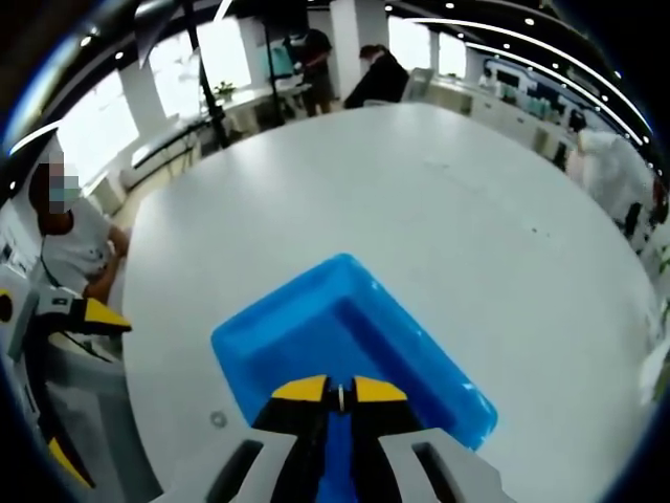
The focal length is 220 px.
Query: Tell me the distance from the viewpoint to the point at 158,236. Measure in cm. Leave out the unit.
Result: 30.4
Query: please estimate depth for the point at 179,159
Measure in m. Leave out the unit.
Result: 2.664
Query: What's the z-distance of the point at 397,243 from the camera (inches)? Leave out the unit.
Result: 9.6
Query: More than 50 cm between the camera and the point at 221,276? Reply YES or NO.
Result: NO
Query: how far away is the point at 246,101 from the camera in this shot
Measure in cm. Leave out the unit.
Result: 133.8
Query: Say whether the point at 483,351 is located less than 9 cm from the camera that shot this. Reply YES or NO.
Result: NO
